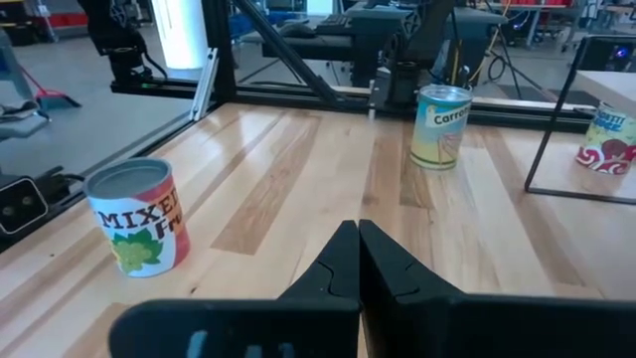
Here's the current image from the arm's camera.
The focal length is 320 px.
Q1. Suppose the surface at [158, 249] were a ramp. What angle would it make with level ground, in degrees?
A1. 90

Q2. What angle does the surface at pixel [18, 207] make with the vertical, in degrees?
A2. 2

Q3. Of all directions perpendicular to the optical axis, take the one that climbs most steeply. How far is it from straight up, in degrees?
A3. 32

